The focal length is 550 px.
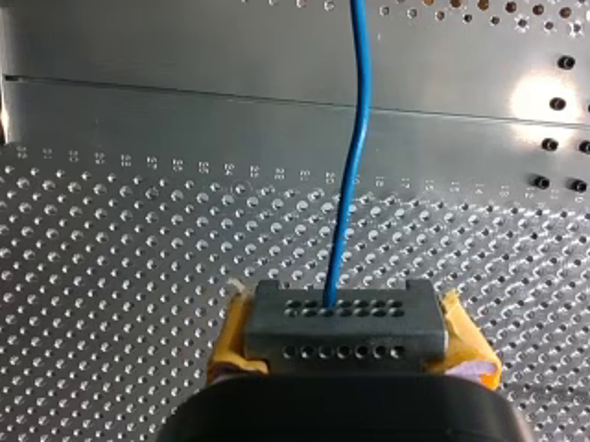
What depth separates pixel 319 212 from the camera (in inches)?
17.64

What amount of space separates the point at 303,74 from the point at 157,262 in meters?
0.19

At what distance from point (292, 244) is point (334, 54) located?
152mm

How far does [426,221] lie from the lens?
1.456 ft

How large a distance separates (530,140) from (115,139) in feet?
1.05

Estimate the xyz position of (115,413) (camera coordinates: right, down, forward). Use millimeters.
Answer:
(-162, 174, 512)

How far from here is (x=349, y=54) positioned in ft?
1.35

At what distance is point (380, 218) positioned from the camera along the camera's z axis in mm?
445

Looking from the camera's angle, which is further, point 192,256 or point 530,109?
point 192,256

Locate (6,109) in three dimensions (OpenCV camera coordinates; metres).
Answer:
(-0.216, -0.084, 0.439)

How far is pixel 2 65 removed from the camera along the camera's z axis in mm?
431

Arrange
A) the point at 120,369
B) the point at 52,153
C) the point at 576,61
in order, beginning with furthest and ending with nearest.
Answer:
the point at 120,369
the point at 52,153
the point at 576,61

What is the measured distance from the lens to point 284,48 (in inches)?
16.32

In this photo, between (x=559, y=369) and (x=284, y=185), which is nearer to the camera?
(x=284, y=185)

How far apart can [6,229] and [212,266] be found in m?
0.17

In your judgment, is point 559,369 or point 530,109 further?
point 559,369

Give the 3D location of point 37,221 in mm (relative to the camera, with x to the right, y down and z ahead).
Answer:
(-207, 1, 466)

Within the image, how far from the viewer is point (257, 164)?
0.44 m

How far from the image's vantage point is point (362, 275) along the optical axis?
46.0cm

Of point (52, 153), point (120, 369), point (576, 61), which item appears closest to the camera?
point (576, 61)

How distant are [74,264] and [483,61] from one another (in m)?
0.36

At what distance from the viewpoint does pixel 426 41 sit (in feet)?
1.33

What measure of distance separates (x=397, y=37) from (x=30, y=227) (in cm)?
32.6
